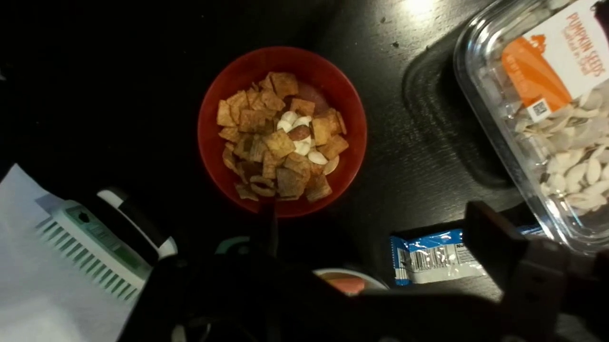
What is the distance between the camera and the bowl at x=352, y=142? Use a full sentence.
From the lens, the bowl at x=352, y=142 is about 0.270 meters away.
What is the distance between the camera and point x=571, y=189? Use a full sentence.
From the lens, point x=571, y=189 is about 0.256 meters away.
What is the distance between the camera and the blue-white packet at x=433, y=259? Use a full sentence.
From the lens, the blue-white packet at x=433, y=259 is about 0.310 meters away.
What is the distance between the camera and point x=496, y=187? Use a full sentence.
From the lens, point x=496, y=187 is about 0.307 meters away.
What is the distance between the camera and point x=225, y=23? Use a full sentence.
From the lens, point x=225, y=23 is about 0.281 meters away.
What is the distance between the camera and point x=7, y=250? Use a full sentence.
From the lens, point x=7, y=250 is about 0.326 meters away.
